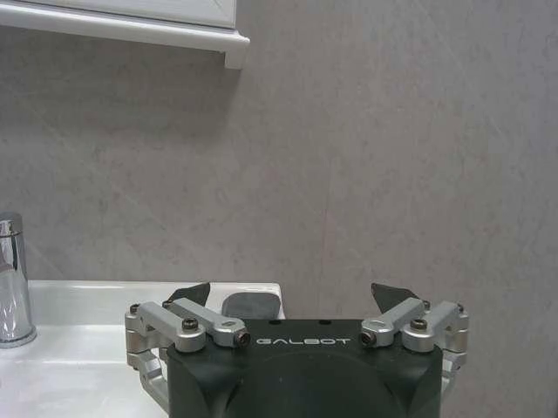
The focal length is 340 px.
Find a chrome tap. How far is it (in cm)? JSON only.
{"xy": [18, 331], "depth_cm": 48.4}
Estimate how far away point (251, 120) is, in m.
0.562
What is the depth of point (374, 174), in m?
0.603
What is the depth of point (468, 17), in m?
0.571
